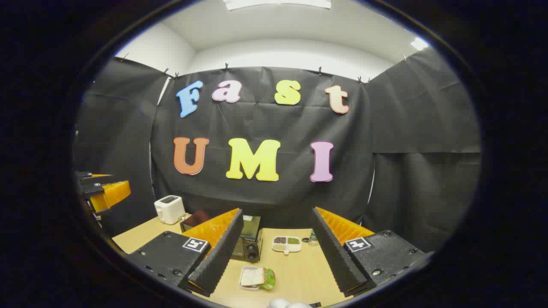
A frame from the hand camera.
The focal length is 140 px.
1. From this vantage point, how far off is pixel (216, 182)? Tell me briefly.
It's 32.6 inches away.
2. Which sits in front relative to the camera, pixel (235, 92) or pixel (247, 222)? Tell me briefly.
Pixel (247, 222) is the nearer one.
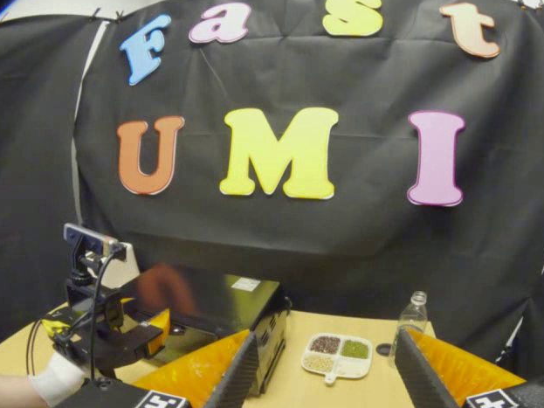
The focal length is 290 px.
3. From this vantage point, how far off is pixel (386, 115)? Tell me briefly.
It's 26.7 inches away.
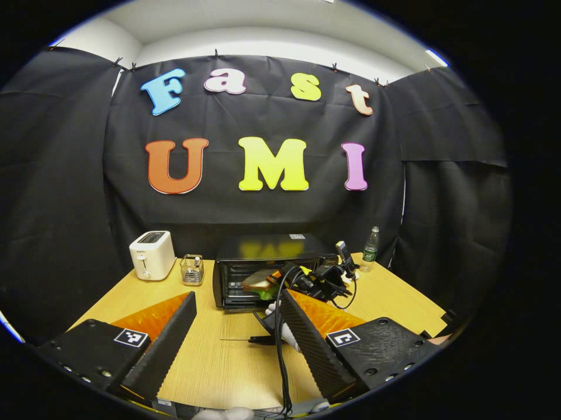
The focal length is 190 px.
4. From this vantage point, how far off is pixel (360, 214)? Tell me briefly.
It's 37.6 inches away.
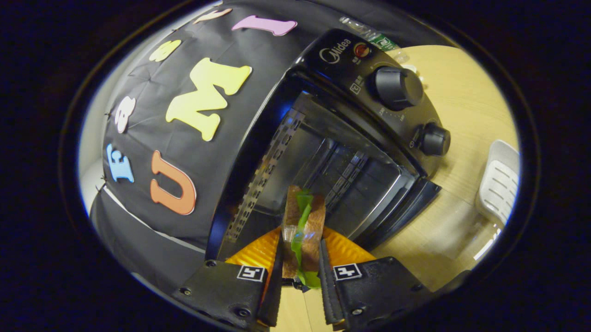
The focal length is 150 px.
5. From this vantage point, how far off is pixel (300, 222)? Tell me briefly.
It's 4.1 inches away.
